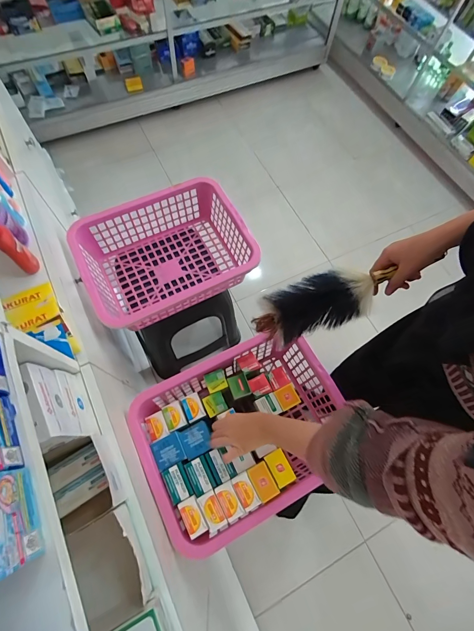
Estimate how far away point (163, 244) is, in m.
0.74
